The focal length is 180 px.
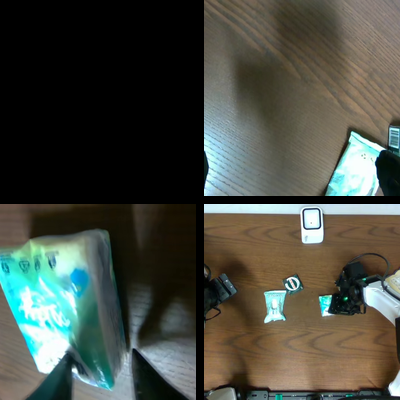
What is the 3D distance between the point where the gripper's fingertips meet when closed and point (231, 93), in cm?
15.1

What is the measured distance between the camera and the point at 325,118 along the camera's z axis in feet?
0.85

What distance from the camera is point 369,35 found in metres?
0.29

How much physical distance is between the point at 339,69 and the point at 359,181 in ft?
0.52

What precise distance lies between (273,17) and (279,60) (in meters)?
0.06

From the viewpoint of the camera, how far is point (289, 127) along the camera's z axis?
0.24 m

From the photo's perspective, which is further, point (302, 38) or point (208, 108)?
point (302, 38)

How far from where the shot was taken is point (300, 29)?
0.811ft

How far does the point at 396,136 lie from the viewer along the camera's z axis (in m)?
0.29

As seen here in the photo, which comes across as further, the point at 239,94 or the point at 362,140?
the point at 362,140

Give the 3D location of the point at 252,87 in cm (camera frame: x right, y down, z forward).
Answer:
(-6.5, -1.3, 22.5)

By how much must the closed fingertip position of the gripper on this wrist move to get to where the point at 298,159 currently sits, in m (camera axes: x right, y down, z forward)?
(0.002, 0.052, 0.152)

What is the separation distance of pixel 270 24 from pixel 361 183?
24.7 centimetres

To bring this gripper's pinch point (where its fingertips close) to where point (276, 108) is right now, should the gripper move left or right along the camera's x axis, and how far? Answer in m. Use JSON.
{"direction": "left", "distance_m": 0.027}

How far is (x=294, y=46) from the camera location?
0.24 meters

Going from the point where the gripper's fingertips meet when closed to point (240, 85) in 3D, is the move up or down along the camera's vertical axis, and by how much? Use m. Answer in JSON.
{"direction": "up", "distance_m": 0.050}

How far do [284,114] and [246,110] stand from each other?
5.0 cm

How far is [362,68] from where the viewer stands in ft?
0.93

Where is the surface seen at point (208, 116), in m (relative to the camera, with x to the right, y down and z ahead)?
(-0.114, 0.023, 0.207)

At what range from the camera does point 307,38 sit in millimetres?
251

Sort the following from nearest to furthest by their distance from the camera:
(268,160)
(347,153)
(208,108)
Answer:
(208,108) → (268,160) → (347,153)

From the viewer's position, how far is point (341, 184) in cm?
24.7

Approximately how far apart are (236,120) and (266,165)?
7.3 cm

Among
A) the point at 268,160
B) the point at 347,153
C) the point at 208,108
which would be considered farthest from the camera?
the point at 347,153

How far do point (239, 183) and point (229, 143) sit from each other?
5.4cm

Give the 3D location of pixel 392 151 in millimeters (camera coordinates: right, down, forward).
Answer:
(143, 85, 291)

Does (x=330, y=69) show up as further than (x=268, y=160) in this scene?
Yes
